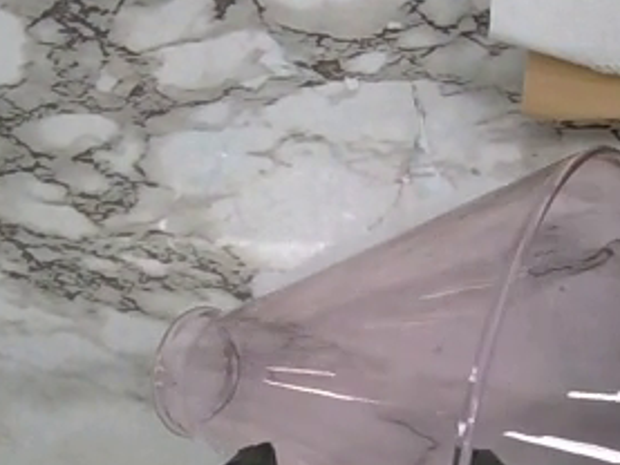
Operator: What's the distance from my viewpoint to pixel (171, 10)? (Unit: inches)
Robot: Roughly 9.4 inches from the viewpoint.
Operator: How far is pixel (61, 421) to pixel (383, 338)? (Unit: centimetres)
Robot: About 9.1 centimetres, straight-line.
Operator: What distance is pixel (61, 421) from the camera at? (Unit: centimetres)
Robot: 23.8 centimetres, roughly.
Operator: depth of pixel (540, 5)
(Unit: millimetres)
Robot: 184 millimetres from the camera.
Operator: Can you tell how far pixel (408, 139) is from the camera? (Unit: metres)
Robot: Around 0.225 metres.
